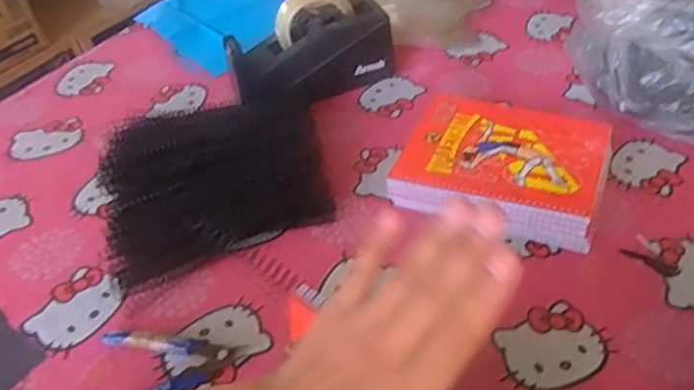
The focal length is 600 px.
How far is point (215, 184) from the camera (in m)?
0.590
